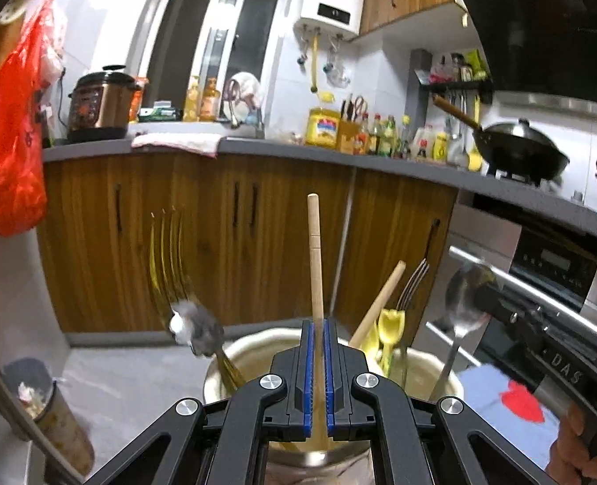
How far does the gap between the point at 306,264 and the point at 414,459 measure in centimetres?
103.0

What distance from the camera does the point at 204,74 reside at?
1.268 m

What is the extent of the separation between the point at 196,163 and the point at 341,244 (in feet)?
2.085

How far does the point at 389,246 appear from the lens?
0.830 meters

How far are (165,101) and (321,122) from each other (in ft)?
2.794

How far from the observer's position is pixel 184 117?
3.959ft

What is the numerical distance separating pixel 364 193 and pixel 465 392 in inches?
30.85

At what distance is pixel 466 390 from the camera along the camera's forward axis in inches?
10.56

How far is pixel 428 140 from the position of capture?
1180 millimetres

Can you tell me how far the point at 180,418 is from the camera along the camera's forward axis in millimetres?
59

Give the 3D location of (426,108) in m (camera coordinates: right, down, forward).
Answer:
(0.697, -0.769, 1.279)

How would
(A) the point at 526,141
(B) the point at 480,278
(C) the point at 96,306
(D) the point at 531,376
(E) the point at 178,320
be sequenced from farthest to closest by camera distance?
(C) the point at 96,306, (A) the point at 526,141, (D) the point at 531,376, (B) the point at 480,278, (E) the point at 178,320

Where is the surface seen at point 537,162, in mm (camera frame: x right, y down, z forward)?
(683, -253, 538)

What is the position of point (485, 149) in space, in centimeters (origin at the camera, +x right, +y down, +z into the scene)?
(57.3, -30.4, 66.8)

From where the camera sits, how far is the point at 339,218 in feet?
3.458

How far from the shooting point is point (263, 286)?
103.3 centimetres

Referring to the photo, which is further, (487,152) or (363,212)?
(363,212)

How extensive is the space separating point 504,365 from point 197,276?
0.969 meters

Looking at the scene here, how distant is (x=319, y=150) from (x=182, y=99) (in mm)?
926

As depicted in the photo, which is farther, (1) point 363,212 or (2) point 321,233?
(2) point 321,233

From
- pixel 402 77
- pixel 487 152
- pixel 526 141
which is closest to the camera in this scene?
pixel 526 141

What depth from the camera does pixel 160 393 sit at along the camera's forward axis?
0.741 m

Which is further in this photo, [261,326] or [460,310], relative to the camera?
[261,326]
